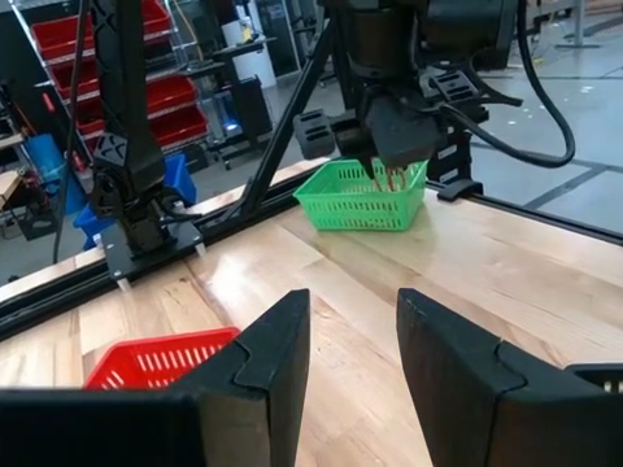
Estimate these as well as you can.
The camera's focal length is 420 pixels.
### My fingers vs the red basket at (x=142, y=363): how far apart, left to right?
1. 5.9 inches to the left
2. 5.9 inches to the right
1

### Up-down offset from the TCP line to the red basket at (x=142, y=363), per the wrist camera?
1. 6.1 inches up
2. 6.1 inches down
2

### Along the approach direction, how far is the red basket at (x=142, y=363) past the fingertips?
1. 3.8 inches
2. 2.0 inches
3. 13.6 inches
4. 7.2 inches
4

### Need depth of the green basket at (x=344, y=203) from the camera.
1. 9.8 inches
2. 20.0 inches
2

